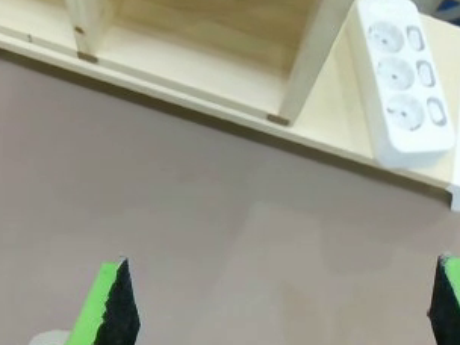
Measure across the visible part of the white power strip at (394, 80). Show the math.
Real size: about 8.0 cm
Endpoints: (360, 89), (436, 70)
Size in the image = sqrt((436 - 360)^2 + (89 - 70)^2) = 78 px
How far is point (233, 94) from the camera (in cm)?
50.0
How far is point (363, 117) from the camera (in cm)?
53.4
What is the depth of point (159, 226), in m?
0.503
